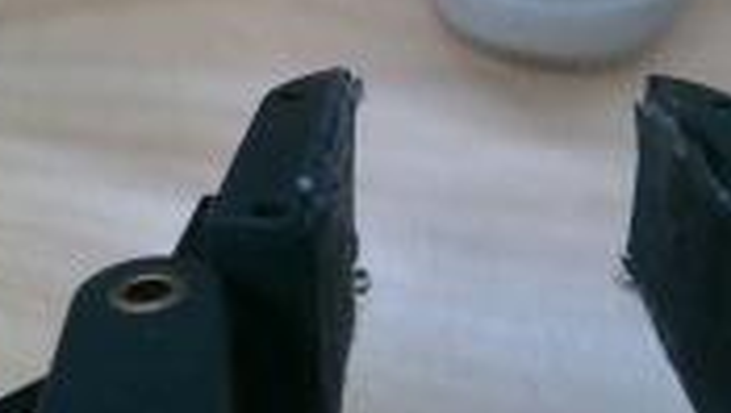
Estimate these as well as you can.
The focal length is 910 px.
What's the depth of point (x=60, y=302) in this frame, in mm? From the viewpoint of this photo, point (x=60, y=302) is 174 millimeters away.
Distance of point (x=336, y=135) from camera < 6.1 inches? yep
